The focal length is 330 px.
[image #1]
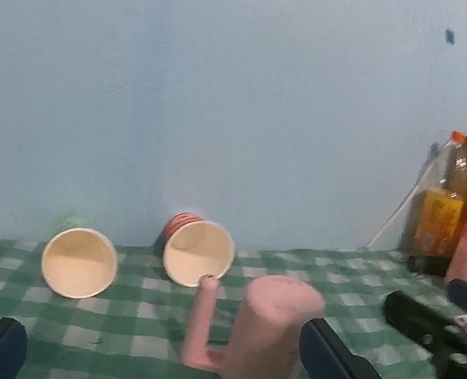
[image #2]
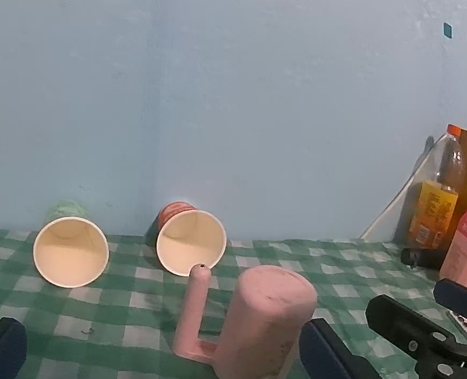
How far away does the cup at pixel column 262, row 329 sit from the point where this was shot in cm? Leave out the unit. 22.5
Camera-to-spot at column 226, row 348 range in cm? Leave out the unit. 24.7
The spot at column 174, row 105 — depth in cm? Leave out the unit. 44.0
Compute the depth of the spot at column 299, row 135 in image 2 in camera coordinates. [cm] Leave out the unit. 50.8
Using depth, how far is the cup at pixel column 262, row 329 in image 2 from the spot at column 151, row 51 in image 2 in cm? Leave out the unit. 36.3
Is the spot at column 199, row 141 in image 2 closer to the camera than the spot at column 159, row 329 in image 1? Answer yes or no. No.
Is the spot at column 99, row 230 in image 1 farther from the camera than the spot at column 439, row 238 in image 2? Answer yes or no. No.
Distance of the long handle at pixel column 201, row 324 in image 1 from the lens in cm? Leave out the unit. 26.1
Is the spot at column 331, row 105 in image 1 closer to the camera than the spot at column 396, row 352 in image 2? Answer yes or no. No.
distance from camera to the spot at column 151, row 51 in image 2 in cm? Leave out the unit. 40.6
